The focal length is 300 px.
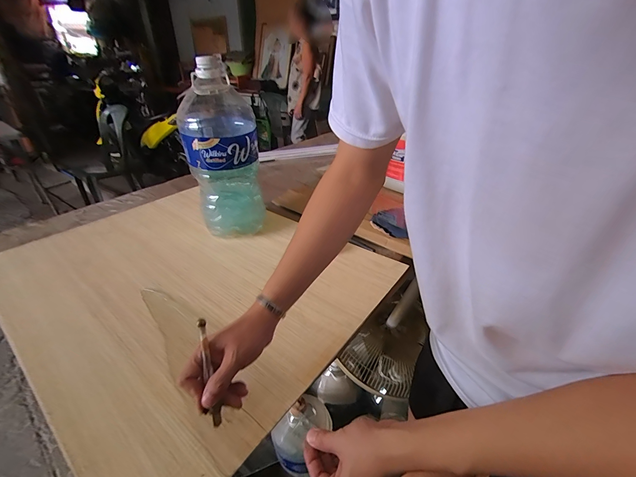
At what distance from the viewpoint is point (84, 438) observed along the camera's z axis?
0.386 metres

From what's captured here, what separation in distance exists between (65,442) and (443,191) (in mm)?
540

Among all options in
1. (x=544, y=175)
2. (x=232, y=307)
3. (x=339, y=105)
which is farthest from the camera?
(x=232, y=307)

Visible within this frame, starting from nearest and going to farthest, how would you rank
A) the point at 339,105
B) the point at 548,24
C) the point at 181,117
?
the point at 548,24 < the point at 339,105 < the point at 181,117

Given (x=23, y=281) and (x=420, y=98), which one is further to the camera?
(x=23, y=281)

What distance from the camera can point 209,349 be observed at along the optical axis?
37.0 centimetres

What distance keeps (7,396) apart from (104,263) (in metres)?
1.088

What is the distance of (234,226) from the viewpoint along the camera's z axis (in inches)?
30.04

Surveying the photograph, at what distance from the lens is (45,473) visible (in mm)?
1009

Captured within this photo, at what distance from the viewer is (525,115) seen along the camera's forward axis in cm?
16.8

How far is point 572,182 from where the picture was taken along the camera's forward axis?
0.161m

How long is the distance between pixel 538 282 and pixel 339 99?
263mm

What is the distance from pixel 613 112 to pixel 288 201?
0.853m

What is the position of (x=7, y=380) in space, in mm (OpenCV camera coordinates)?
(-1335, 610, 1291)

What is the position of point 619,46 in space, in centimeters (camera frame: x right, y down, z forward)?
(12.7, -8.1, 12.7)

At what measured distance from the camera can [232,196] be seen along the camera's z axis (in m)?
0.715

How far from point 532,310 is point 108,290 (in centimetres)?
72.4

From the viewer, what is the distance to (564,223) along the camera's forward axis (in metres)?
0.174

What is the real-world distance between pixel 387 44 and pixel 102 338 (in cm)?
61.7

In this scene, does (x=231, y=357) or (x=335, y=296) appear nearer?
(x=231, y=357)

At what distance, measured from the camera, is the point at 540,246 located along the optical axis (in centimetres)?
19.1

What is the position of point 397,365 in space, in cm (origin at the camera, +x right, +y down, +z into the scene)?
(23.0, 36.5, 86.6)

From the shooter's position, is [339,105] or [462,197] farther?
[339,105]
